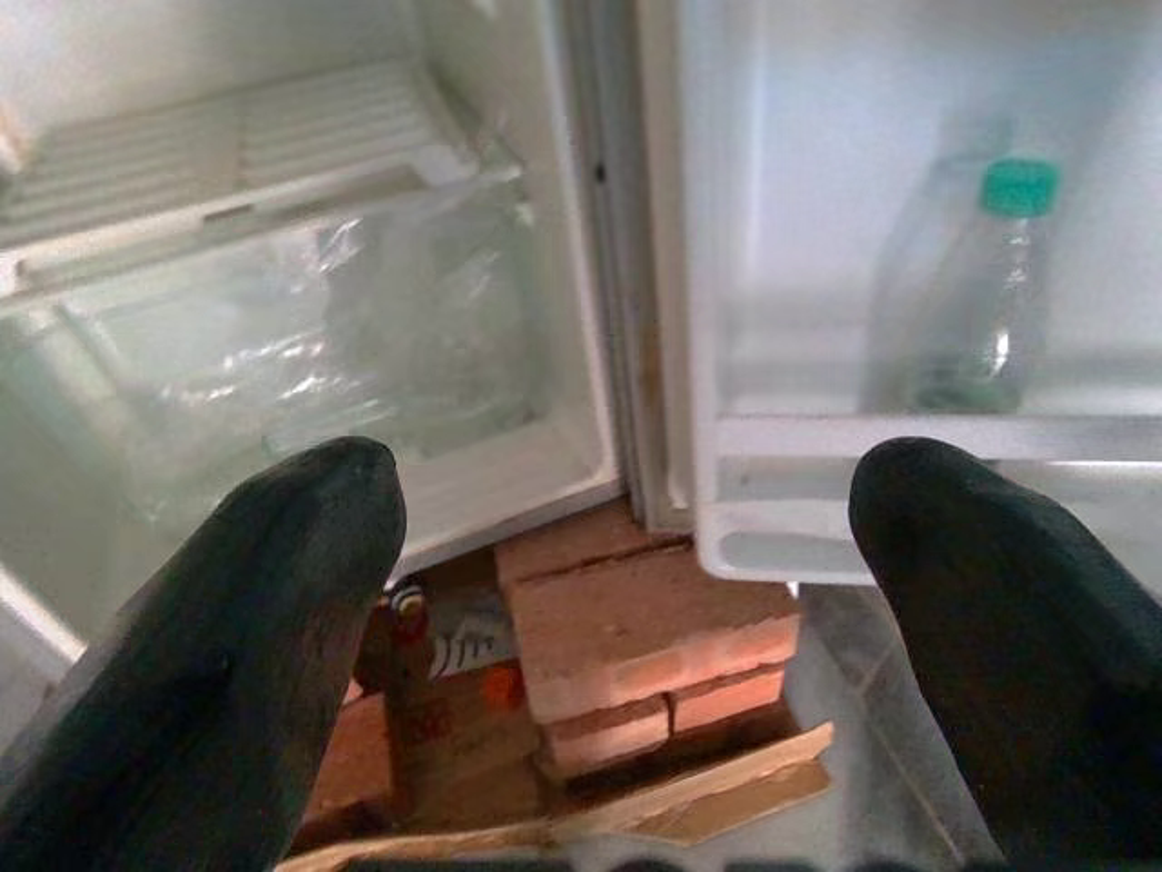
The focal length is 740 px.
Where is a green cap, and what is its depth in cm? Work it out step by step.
Pixel: (1019, 189)
Edge pixels: (1017, 217), (1022, 161)
Apparent size = √((1022 − 1017)² + (217 − 161)²) = 56 px
Actual size ≈ 2.2 cm
Distance = focal length × actual size ÷ apparent size = 740 × 2.2 ÷ 56 = 29.1 cm
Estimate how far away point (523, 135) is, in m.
0.42
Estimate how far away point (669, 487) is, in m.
0.51
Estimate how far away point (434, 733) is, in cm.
66.0
